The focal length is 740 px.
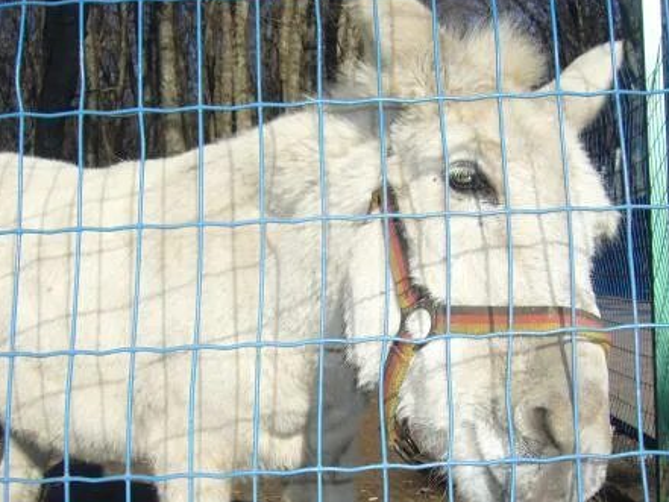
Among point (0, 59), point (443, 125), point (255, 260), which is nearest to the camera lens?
point (443, 125)

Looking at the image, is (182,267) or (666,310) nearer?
(182,267)

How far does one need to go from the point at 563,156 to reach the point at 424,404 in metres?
0.72

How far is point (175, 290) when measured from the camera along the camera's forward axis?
263 centimetres

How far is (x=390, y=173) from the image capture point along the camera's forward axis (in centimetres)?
212

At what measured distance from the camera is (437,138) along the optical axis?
2068 millimetres

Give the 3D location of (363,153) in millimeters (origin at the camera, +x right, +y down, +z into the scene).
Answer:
(85, -287, 2203)

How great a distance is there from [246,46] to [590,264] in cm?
1097

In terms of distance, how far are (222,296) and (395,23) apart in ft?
3.52

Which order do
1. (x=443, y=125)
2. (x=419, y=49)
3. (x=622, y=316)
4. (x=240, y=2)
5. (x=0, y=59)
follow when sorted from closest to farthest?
(x=443, y=125) → (x=419, y=49) → (x=622, y=316) → (x=240, y=2) → (x=0, y=59)

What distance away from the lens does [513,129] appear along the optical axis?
2.04 meters

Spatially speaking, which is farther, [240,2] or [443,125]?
[240,2]

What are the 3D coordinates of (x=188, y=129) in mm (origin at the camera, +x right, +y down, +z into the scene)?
(-2586, -2149, 13161)

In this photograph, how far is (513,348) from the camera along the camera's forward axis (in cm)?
181

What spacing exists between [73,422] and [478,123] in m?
1.86

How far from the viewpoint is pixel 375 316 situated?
2023 mm

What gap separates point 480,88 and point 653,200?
2.15 meters

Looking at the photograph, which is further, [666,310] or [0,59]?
[0,59]

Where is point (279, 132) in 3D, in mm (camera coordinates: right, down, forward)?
(-195, -421, 2647)

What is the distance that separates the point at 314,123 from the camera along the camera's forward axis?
2.52m

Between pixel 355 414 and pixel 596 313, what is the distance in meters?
1.10

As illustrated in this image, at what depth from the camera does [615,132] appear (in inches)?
191

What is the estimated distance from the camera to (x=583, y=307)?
187 centimetres
